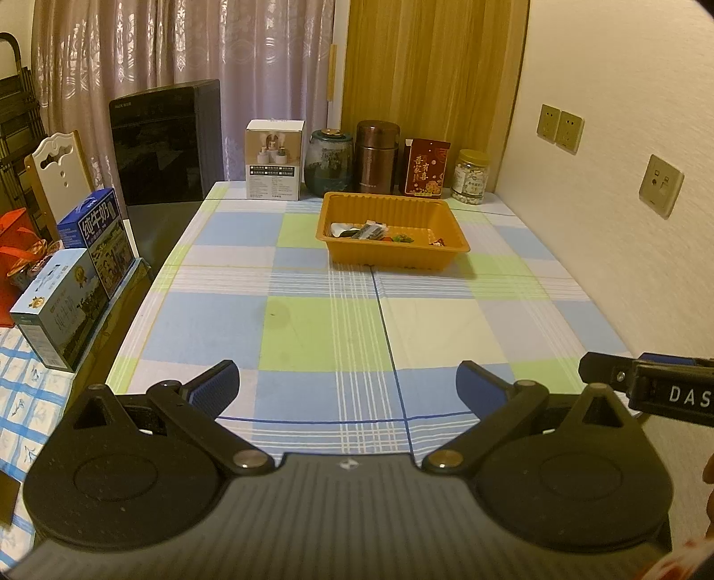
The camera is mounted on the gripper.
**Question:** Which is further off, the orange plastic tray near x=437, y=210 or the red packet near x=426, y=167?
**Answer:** The red packet.

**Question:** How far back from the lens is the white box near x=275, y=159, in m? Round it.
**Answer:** 0.74 m.

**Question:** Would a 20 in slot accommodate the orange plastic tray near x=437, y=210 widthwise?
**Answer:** Yes.

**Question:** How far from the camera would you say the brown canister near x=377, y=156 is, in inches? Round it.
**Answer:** 31 in.

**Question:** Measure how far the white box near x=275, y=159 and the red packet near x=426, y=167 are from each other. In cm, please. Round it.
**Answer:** 39 cm.

